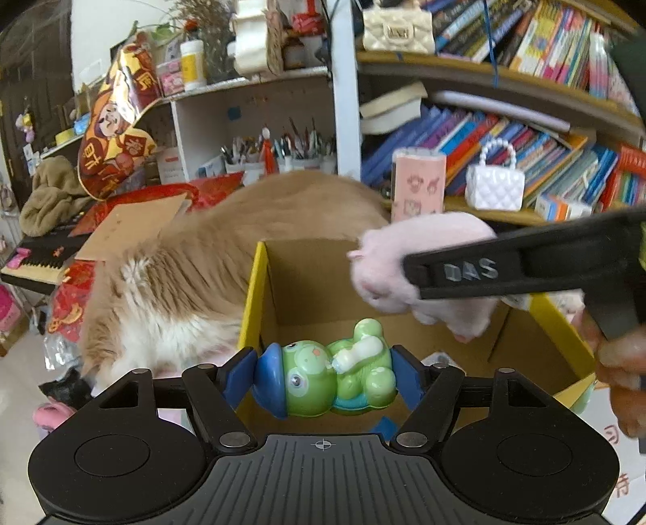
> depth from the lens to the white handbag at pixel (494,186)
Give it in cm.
49.7 cm
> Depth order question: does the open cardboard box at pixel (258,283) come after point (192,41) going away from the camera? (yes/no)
no
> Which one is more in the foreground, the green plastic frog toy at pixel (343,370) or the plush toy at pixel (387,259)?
the green plastic frog toy
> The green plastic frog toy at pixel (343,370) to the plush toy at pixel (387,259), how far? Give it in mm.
84 mm
